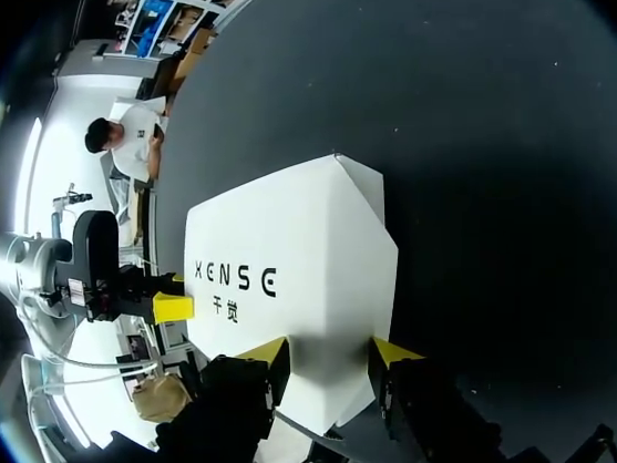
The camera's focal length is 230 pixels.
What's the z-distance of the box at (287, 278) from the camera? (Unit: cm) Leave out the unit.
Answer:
11.2
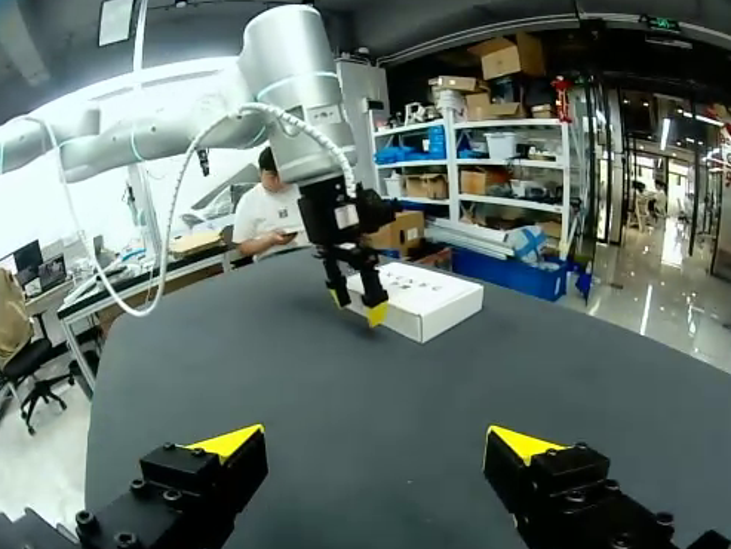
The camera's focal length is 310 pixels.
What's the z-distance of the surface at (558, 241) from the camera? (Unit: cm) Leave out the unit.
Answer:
231.5
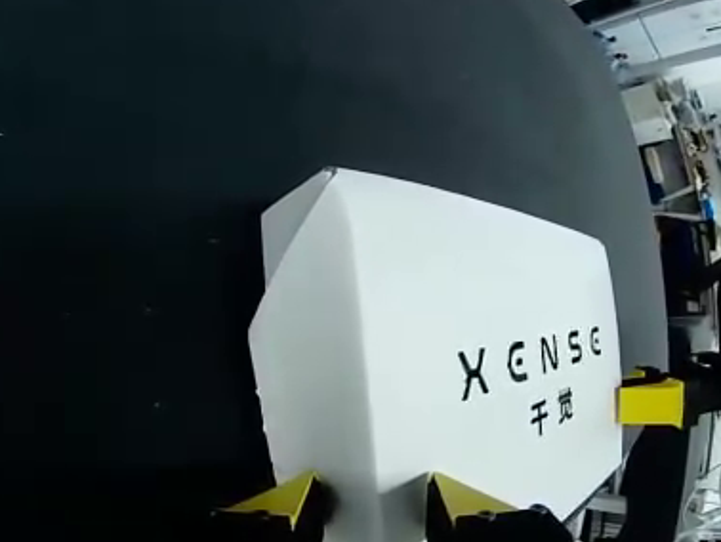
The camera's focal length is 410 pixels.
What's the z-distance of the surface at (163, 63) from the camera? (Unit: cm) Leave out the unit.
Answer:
11.7
